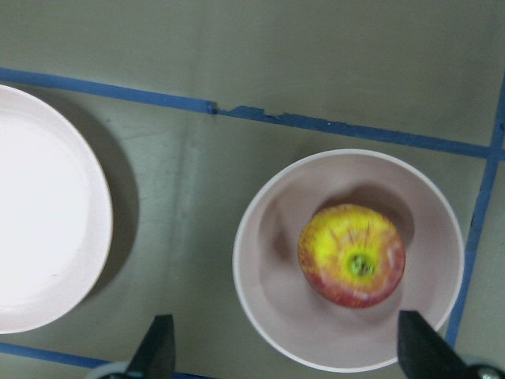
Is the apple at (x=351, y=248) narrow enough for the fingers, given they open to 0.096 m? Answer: yes
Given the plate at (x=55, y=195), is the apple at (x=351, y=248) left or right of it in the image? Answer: right
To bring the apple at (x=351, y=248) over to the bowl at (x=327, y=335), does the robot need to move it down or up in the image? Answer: down
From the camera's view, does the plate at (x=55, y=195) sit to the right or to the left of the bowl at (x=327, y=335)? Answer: left
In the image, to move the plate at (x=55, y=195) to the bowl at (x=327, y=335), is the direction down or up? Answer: down
